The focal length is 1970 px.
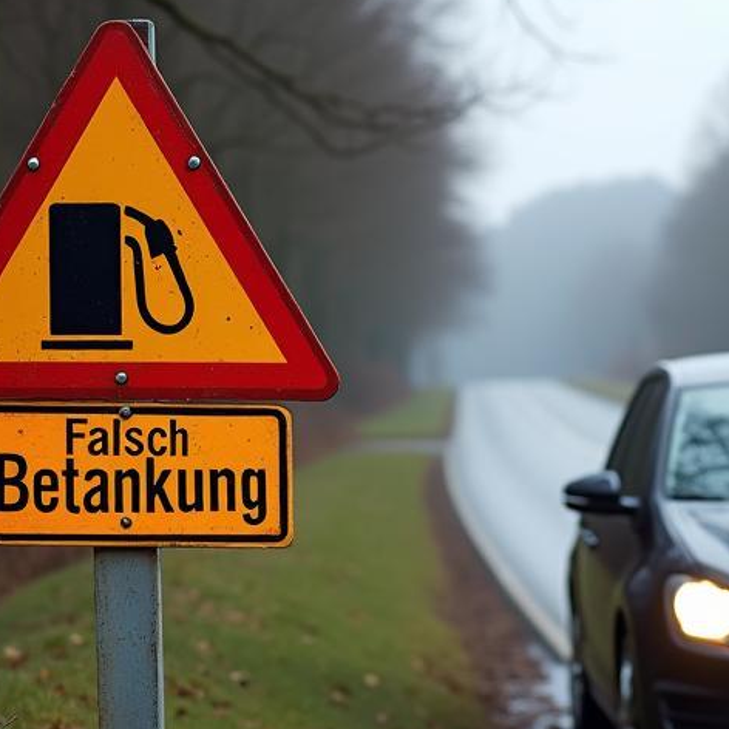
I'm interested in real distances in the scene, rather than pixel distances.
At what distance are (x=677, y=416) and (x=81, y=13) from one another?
15143 millimetres

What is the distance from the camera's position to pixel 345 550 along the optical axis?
57.2 feet

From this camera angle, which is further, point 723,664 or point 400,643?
point 400,643

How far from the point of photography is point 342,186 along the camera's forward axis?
42782 millimetres

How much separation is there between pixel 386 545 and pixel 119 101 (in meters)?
15.2

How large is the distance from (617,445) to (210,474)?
20.0 ft

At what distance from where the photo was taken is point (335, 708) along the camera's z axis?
30.6ft

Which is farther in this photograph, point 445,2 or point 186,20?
point 445,2

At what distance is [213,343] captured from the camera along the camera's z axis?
425 centimetres

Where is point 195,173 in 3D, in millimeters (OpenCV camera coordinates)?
(-356, -403, 4262)

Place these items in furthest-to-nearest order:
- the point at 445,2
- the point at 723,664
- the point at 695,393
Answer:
1. the point at 445,2
2. the point at 695,393
3. the point at 723,664

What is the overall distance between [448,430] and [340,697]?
1799 inches

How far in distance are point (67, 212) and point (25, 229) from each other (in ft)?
0.31

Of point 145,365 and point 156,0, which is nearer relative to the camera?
point 145,365

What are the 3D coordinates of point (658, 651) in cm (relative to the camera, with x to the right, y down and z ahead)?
(108, 106, 720)

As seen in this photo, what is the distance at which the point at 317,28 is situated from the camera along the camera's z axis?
95.3ft

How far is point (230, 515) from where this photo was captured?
4208 millimetres

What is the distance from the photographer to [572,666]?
10.1m

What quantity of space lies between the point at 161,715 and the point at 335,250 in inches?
1925

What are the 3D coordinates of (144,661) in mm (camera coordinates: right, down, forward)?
(-471, 638, 4262)

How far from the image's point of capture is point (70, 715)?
7030 mm

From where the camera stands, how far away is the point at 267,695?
29.8ft

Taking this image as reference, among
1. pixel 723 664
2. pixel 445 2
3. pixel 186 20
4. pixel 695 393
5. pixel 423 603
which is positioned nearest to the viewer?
pixel 723 664
